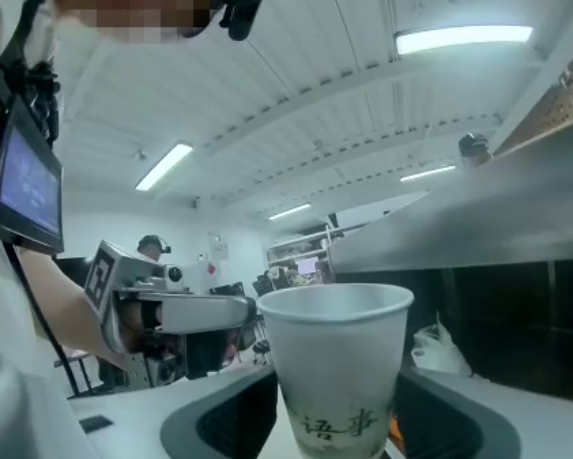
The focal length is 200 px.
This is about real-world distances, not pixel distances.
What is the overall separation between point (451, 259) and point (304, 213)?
4195 mm

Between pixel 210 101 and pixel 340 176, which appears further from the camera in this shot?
pixel 340 176

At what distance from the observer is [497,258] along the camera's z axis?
98 millimetres

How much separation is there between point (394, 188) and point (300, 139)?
202.2 centimetres

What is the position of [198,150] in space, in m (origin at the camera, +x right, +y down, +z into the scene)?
(-1.158, -1.024, 2.654)

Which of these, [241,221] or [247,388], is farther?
[241,221]

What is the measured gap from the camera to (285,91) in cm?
194.7

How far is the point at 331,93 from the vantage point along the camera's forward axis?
5.935ft

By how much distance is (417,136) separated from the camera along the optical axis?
2423mm

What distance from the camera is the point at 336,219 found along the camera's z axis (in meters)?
3.94

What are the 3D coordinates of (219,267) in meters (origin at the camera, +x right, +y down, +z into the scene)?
(-1.169, 0.634, 3.567)

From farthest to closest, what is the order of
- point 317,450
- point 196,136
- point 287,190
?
point 287,190, point 196,136, point 317,450

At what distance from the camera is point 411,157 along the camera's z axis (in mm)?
2983

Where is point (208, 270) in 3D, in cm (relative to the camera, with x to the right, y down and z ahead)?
(-123.2, 61.0, 321.2)

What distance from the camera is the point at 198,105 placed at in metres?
1.96

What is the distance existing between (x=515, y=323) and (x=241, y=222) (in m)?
4.38

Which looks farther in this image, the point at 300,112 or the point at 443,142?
the point at 443,142

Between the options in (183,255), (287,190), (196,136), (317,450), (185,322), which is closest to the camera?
(317,450)

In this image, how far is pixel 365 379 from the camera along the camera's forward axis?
2.17 inches

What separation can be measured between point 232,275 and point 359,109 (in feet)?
10.89

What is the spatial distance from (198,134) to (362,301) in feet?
9.10

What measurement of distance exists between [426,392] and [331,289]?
64mm

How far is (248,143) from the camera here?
2.65m
